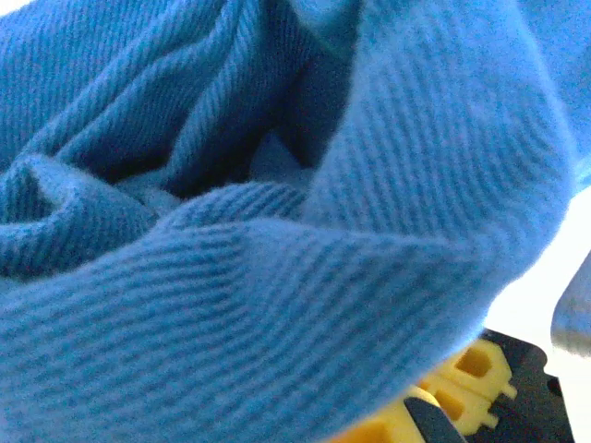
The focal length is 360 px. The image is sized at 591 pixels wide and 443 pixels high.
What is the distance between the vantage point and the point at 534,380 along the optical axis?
4.46 inches

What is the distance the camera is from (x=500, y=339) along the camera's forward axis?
0.411 feet

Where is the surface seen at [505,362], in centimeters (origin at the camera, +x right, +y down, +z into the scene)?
(7.1, 4.5, 11.8)

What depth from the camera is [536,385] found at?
0.112 meters

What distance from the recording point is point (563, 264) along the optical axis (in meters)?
0.338

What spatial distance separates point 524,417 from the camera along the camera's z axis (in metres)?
0.106

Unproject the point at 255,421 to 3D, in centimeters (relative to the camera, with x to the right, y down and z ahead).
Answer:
(-0.5, 2.8, 5.2)

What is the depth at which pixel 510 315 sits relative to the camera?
0.340 m

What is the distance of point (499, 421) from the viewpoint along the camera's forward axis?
0.347ft

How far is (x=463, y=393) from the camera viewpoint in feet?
0.376

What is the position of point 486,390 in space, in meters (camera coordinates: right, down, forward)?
(0.062, 0.052, 0.112)

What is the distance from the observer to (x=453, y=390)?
116 millimetres

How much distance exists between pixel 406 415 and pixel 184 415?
0.117ft
